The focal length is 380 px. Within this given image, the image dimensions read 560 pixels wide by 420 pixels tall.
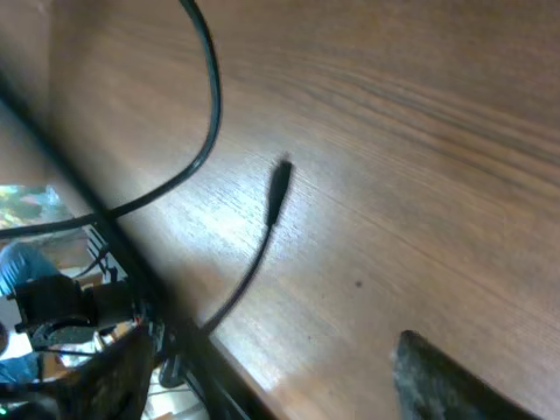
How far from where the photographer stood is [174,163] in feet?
1.637

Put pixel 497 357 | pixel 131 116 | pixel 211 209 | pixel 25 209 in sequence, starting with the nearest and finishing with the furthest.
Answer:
pixel 497 357
pixel 211 209
pixel 131 116
pixel 25 209

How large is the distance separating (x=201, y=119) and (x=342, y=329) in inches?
11.15

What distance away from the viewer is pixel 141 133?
55.5cm

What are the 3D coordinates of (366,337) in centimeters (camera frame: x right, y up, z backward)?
(7.2, -10.5, -31.2)

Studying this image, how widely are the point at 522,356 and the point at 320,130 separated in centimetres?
21.8

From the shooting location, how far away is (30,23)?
0.780 meters

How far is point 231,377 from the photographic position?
17.53 inches

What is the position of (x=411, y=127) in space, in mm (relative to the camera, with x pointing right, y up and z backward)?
(94, 59, -270)

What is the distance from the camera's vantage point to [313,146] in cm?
33.4

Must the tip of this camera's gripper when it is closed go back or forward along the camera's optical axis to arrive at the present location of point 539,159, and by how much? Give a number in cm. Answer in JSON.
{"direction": "forward", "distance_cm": 12.4}

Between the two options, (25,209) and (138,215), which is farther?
(25,209)

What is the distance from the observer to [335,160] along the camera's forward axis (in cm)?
31.8

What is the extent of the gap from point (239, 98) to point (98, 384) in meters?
0.362

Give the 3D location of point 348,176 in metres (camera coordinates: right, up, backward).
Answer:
(0.056, 0.027, -0.311)

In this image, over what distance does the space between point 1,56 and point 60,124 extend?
16.9 cm

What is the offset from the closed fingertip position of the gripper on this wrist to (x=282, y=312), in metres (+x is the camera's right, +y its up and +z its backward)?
(0.004, -0.067, -0.285)

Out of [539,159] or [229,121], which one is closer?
[539,159]

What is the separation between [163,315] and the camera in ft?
1.684

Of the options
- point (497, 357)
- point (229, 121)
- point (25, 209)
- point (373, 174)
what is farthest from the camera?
point (25, 209)

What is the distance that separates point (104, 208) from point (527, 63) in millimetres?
660

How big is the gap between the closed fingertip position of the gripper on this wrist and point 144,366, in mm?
32

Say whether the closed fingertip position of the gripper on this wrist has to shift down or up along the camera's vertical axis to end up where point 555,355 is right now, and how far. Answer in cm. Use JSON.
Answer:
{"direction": "down", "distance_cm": 5.0}

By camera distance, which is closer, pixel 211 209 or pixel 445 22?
pixel 445 22

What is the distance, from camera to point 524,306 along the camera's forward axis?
23.0cm

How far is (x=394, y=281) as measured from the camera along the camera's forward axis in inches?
11.41

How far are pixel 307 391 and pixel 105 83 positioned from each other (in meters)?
0.568
